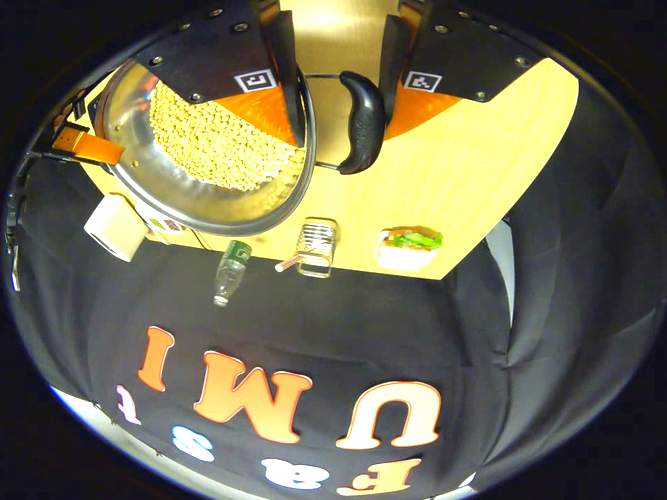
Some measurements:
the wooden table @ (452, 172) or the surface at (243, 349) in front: the wooden table @ (452, 172)
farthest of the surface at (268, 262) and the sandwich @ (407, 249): the surface at (268, 262)
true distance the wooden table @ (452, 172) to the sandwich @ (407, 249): 20.2 cm
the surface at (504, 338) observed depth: 53.5 cm
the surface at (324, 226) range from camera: 46.3 cm
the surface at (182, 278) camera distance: 74.0 cm
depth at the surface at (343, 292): 74.0 cm
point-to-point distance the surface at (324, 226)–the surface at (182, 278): 67.4 cm
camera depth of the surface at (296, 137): 11.7 cm
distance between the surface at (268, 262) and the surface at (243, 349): 36.3 cm
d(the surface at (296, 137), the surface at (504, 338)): 83.8 cm
